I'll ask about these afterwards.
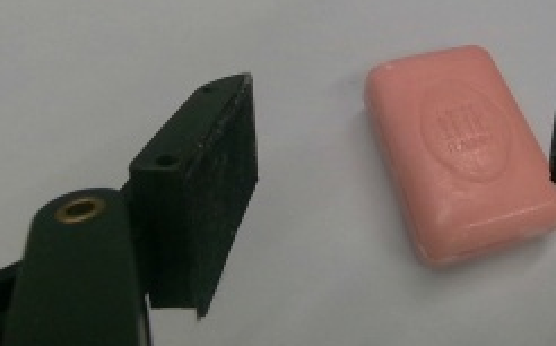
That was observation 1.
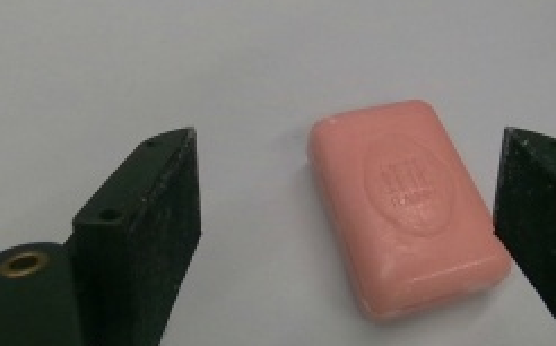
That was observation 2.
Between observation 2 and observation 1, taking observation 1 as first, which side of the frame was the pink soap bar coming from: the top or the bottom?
the top
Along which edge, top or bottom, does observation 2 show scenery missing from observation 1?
top
